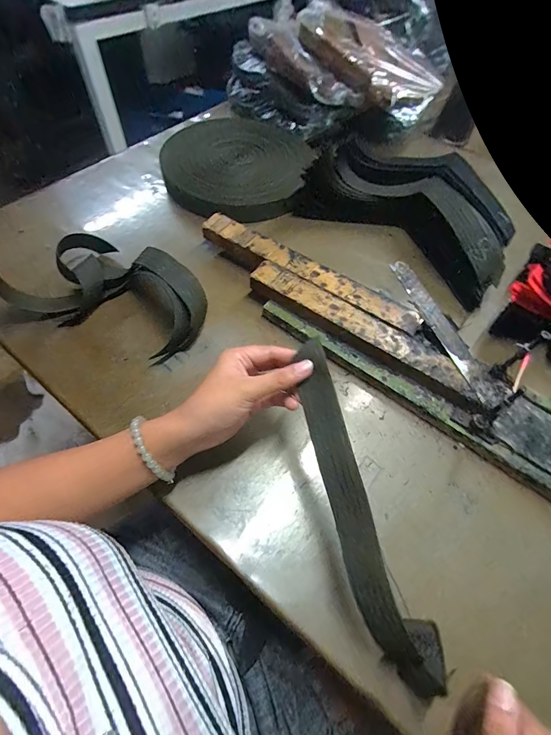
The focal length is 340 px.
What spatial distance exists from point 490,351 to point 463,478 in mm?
189

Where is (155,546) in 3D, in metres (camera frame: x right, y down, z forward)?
(-0.149, 0.223, 0.430)

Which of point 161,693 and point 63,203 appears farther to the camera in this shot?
point 63,203

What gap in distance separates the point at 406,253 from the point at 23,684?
0.600 m

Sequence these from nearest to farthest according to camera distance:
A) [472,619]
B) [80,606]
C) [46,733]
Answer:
[46,733] → [80,606] → [472,619]

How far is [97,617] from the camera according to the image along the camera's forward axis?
0.178 metres

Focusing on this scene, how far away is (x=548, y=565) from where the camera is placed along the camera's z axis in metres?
0.330

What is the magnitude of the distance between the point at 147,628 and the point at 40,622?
58 millimetres

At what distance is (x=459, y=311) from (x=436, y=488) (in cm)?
26.5

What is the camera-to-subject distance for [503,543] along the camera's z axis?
1.105 ft

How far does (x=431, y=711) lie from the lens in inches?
10.56

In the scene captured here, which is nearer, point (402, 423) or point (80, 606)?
point (80, 606)

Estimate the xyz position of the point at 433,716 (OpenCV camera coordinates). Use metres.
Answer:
(0.122, 0.270, 0.267)

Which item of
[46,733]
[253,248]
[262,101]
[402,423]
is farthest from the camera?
[262,101]

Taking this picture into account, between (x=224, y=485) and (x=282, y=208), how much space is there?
0.439m

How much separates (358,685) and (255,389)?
0.250 metres

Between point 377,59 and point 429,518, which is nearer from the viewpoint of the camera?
point 429,518

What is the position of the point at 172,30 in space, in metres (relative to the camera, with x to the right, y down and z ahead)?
(-0.406, -1.329, 1.361)

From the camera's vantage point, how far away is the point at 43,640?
6.11 inches

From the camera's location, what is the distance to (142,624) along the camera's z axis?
0.635 ft

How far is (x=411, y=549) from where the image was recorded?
1.069ft

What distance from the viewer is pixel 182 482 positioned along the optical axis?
0.345 meters

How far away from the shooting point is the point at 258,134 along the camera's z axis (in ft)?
2.322
